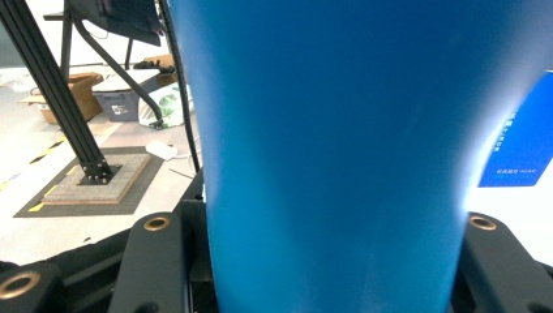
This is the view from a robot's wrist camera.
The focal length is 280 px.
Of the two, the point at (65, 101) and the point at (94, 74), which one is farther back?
the point at (94, 74)
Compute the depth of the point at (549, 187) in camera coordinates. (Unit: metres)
0.37 meters
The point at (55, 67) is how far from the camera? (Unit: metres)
1.36 meters
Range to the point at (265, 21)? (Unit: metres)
0.04 meters
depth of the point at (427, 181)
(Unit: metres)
0.05 meters
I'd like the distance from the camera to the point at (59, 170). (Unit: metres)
1.85 meters
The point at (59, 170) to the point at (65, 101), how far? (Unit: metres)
0.66 meters
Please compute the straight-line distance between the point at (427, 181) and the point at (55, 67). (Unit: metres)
1.77 meters
